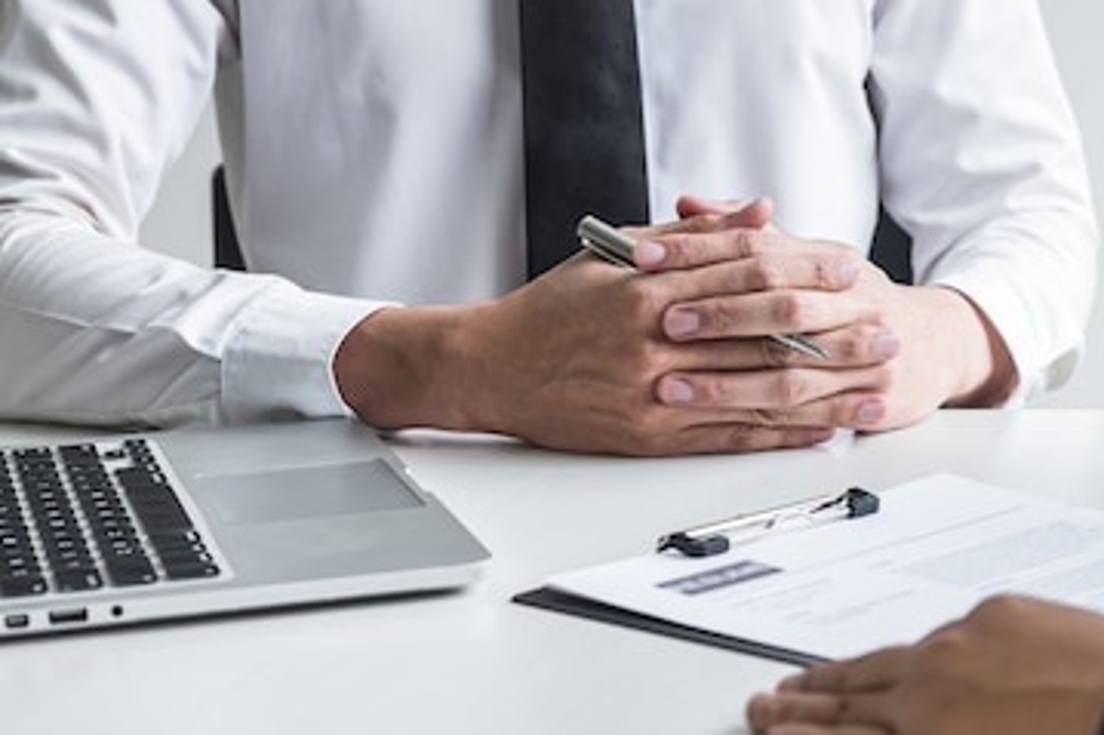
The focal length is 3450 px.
Q1. how wide is the shirt cuff at column 287, row 355, more than 0.032 metres? Write 1 for yes and 0 for no.
A1. 1

Q2. How far does the camera sit from the clipboard? Give it in meters. Reply in plain English.
A2. The camera is 1.2 metres from the clipboard.

